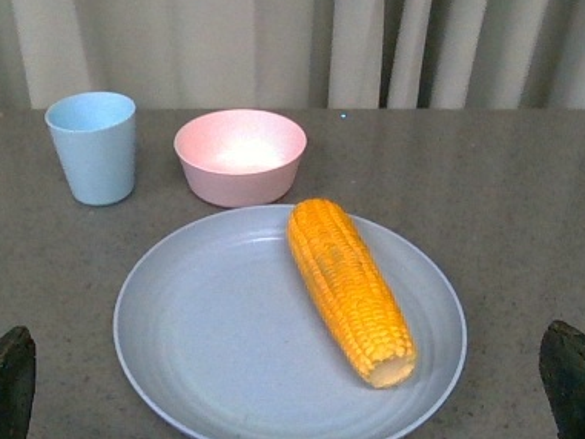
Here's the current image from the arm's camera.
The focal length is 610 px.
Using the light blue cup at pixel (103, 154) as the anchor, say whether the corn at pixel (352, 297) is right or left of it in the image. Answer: right
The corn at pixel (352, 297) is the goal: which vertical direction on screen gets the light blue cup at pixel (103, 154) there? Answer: down
